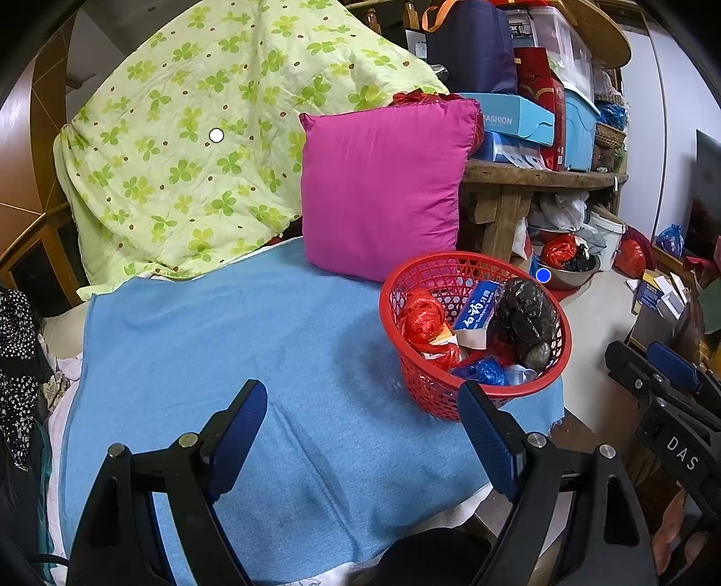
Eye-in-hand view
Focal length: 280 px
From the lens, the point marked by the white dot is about 79.1 centimetres away.
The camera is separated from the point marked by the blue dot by 114.8 centimetres.
